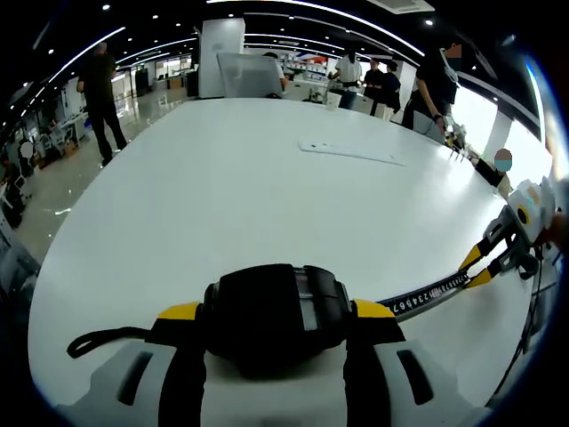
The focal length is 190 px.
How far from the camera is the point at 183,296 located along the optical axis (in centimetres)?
14.9

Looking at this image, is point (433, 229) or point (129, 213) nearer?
point (129, 213)

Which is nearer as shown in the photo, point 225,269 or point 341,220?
point 225,269

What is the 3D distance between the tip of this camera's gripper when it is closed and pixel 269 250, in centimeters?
8.7

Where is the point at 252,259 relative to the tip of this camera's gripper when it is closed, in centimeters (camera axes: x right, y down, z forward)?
(-3.3, -1.5, 7.3)

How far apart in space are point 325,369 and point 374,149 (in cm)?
53.0

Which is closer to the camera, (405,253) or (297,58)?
(405,253)

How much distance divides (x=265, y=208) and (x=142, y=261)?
16.9 cm

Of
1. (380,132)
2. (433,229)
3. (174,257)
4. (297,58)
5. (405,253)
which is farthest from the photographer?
(297,58)

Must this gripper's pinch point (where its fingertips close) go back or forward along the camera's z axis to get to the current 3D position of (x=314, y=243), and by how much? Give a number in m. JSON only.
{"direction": "forward", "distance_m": 0.095}

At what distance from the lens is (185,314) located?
0.082 m

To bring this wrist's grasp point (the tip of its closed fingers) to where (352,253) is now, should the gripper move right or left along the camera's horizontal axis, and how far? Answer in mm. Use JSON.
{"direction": "right", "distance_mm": 80}

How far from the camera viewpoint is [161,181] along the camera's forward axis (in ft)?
0.889

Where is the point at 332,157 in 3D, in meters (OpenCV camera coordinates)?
(0.109, -0.125, 0.372)

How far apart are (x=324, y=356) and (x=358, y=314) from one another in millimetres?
81

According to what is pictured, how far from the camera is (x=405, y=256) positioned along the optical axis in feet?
0.670

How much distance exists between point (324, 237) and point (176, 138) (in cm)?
44.0

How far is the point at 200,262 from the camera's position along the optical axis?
17.9cm

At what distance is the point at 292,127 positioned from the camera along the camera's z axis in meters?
0.492

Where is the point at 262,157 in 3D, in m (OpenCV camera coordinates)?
(-0.034, -0.114, 0.343)

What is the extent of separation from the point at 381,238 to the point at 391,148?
45.3 centimetres

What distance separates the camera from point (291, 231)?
0.720 ft

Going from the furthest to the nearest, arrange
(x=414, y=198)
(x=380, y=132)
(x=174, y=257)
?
(x=380, y=132)
(x=414, y=198)
(x=174, y=257)

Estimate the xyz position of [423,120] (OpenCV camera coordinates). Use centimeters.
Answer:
(103.1, -69.4, 91.8)

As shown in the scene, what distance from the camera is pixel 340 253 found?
202mm

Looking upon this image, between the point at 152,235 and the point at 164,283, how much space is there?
7.4cm

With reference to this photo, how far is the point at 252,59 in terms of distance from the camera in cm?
80.0
